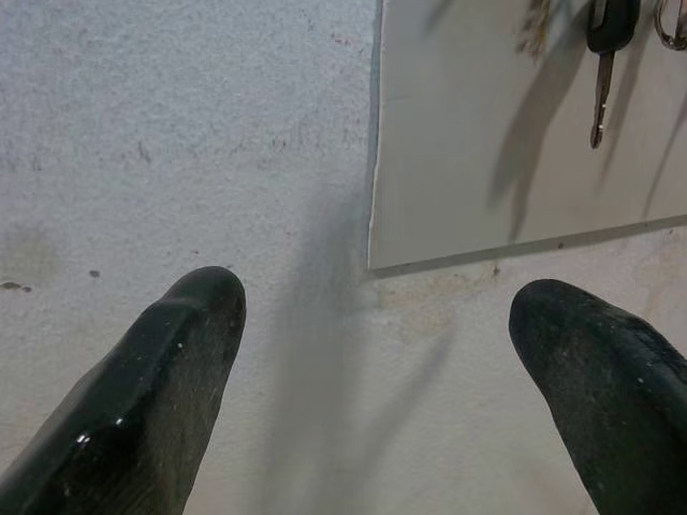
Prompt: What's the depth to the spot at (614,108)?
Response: About 10.2 inches from the camera.

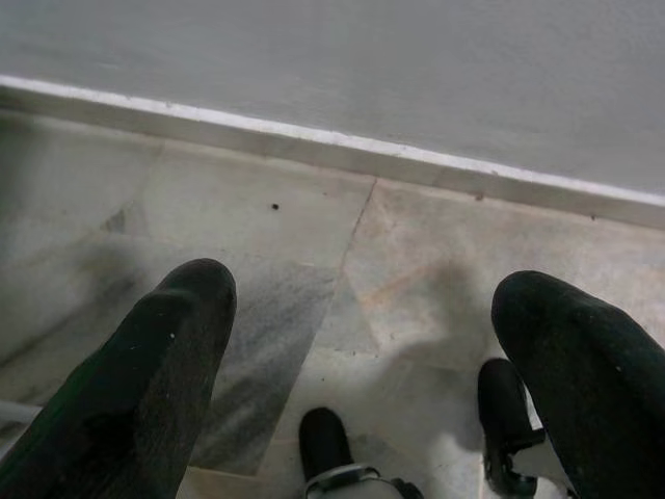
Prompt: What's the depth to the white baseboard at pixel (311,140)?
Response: About 25.7 inches from the camera.

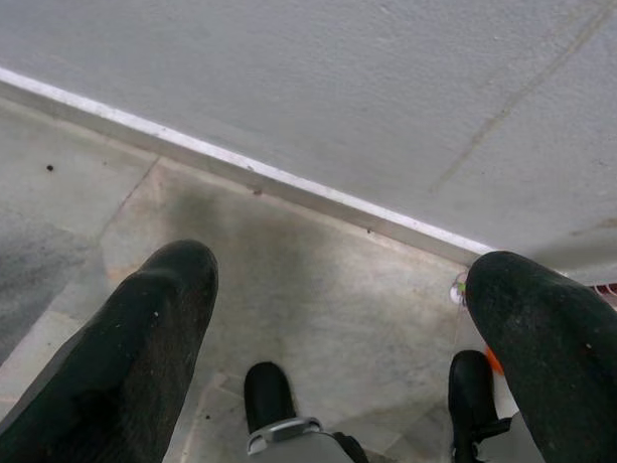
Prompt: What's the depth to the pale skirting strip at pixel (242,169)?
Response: About 25.3 inches from the camera.

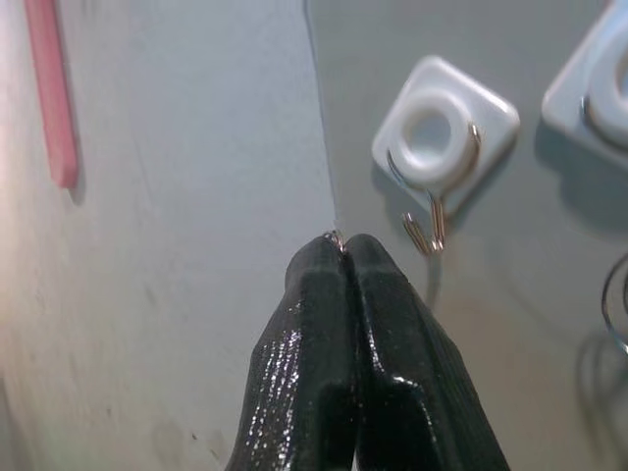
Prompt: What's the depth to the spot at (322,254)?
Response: About 3.2 inches from the camera.

